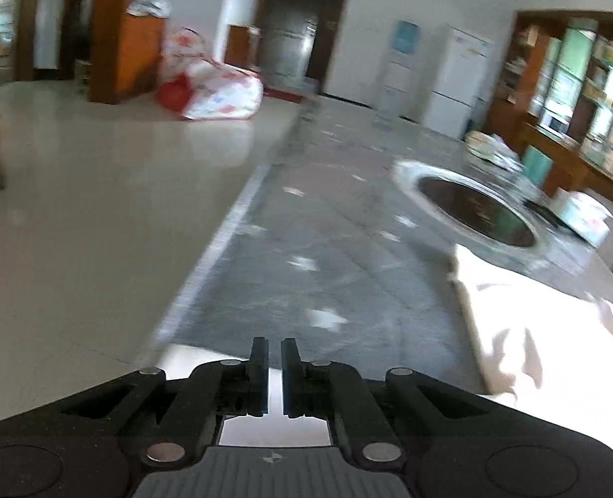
- In this picture, how far from the camera is the spot at column 378, row 37? Report lengths in m. Return JSON.
- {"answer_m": 3.77}
- Camera-wise, the spot at column 456, row 324 or the spot at column 121, row 117, which is closer? Return JSON.
- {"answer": "spot at column 456, row 324"}
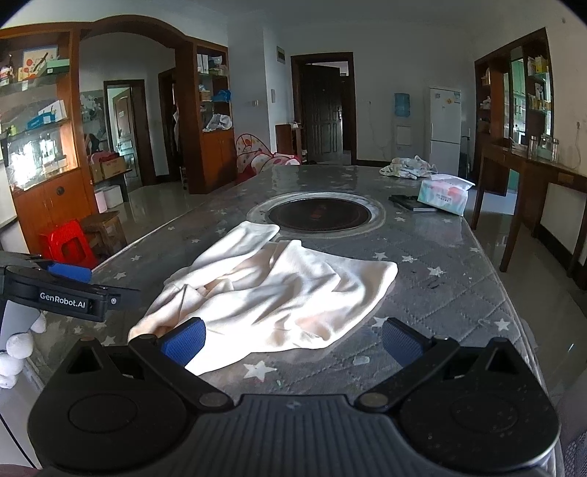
- In this picture, how far from the camera is the spot at column 303, row 96? Report lengths in m. Return JSON.
- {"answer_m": 4.21}
- Camera-wise, the spot at column 471, row 263 or the spot at column 505, row 175, which is closer? Return JSON.
- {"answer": "spot at column 471, row 263"}
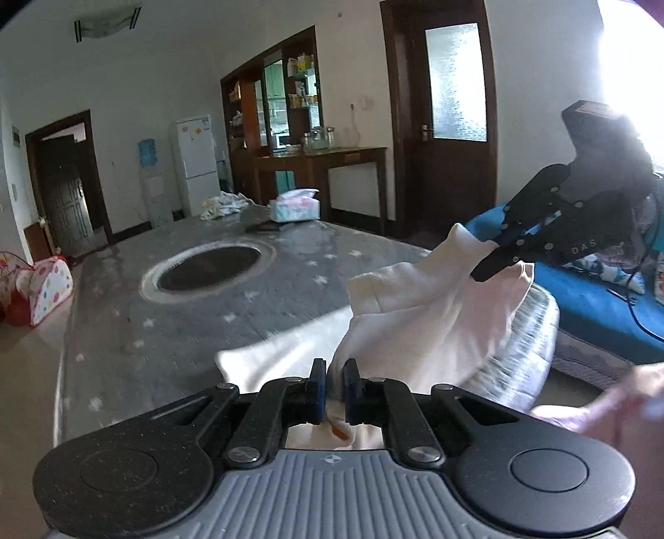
- In this picture, how far from the camera is the spot at column 473, row 66? Report lengths in m. Return JSON.
- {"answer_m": 1.63}
- Camera-wise, the spot at column 223, row 148 or the spot at column 316, row 129, which is closer? Return JSON.
- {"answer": "spot at column 316, row 129"}
